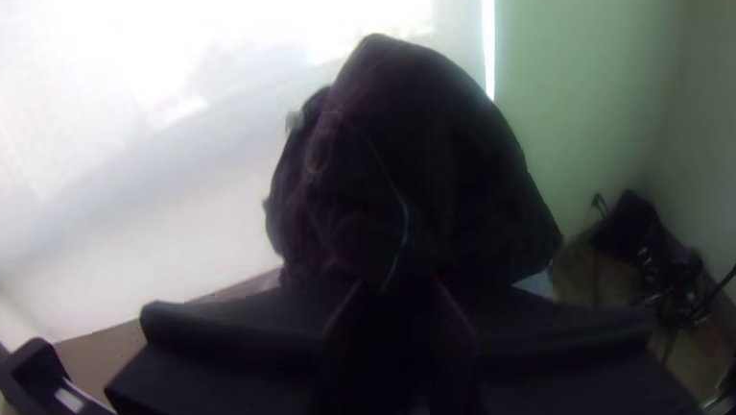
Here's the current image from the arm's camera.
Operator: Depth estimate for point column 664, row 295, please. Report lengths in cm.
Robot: 99.0 centimetres
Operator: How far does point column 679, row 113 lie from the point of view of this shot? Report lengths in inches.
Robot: 32.2 inches
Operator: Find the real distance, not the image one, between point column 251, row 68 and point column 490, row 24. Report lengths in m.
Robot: 0.406 metres
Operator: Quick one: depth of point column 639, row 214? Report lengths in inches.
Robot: 46.3 inches
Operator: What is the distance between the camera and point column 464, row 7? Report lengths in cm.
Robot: 45.7 centimetres
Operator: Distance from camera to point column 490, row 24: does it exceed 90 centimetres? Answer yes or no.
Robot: No
